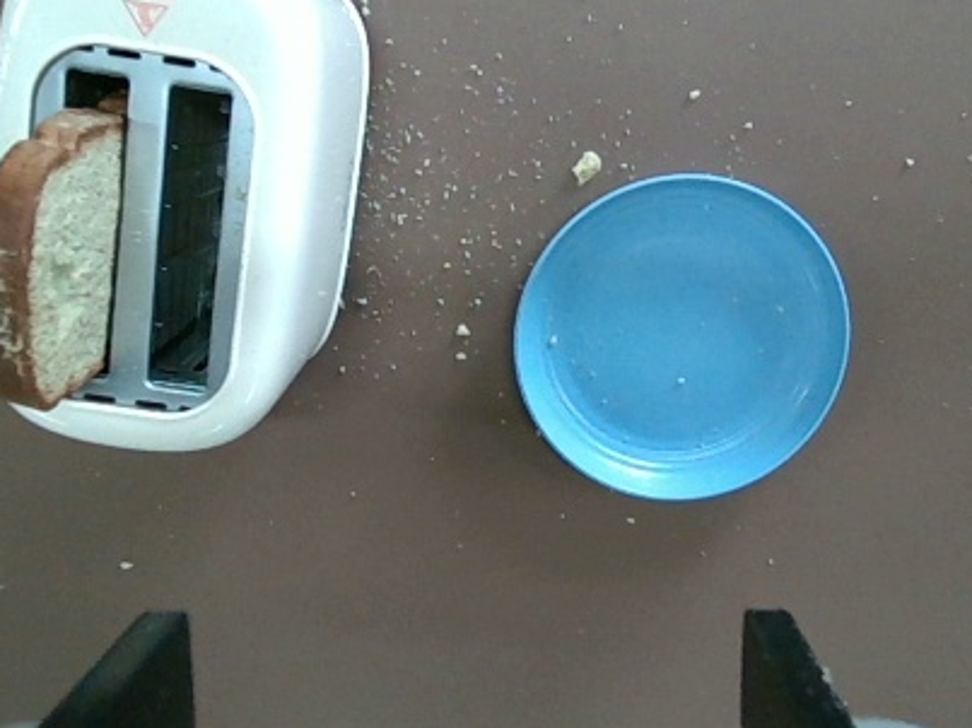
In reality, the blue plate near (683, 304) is 0.20 metres wide.
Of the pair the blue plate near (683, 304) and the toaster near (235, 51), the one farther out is the blue plate.
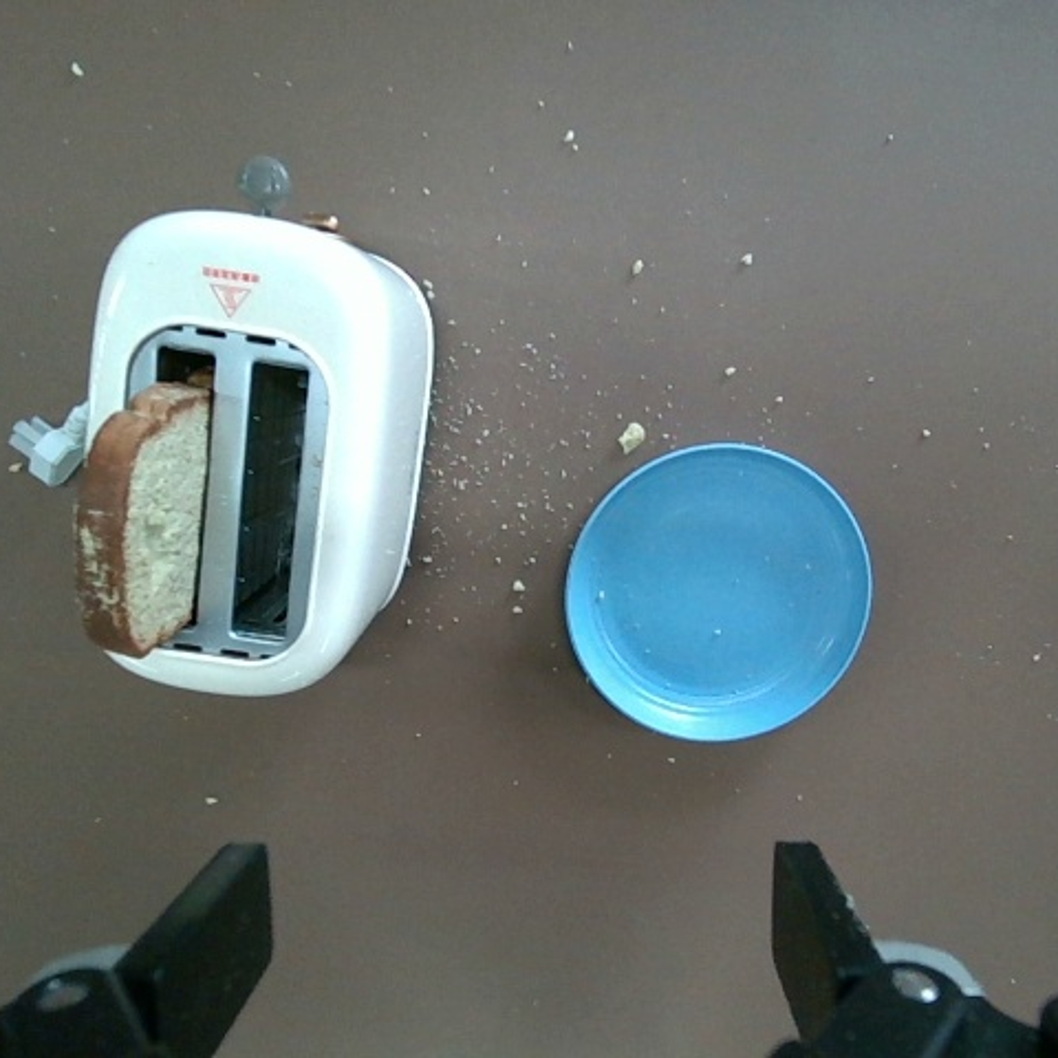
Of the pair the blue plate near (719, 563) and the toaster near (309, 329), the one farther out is the blue plate.
